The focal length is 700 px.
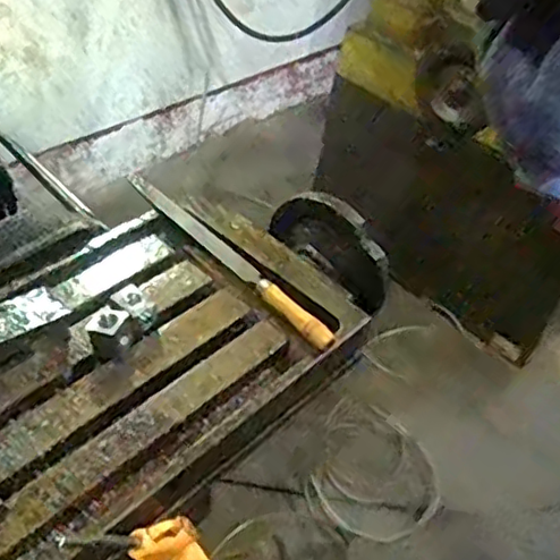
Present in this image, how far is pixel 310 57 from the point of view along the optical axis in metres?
2.49

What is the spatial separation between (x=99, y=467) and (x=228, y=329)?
0.16 metres

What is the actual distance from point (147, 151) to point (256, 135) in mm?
352

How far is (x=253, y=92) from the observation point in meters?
2.35

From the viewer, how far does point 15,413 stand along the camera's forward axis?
0.51 metres

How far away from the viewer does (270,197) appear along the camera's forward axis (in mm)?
2267

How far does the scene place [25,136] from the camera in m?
1.83

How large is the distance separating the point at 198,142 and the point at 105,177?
33.6cm

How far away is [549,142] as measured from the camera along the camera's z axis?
0.27 metres

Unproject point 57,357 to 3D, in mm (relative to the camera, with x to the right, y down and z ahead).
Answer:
(-177, 61, 542)

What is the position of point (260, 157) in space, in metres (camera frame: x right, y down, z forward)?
(-0.067, -0.398, 2.244)

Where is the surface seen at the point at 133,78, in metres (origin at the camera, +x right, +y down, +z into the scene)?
(-0.426, -0.581, 1.976)

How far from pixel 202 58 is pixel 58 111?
19.61 inches

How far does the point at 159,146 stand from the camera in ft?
7.19

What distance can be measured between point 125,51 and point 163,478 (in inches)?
64.56

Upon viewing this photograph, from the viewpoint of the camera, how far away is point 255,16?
78.95 inches

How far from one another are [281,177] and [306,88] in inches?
17.97

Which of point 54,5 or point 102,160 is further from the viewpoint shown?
point 102,160

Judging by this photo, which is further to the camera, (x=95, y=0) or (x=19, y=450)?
(x=95, y=0)

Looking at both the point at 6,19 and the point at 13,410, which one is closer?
the point at 13,410

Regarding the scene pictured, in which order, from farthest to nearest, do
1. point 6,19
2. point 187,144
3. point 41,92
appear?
point 187,144 → point 41,92 → point 6,19

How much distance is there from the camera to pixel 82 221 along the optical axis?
0.65 metres

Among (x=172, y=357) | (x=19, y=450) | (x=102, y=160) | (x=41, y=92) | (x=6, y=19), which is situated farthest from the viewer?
(x=102, y=160)
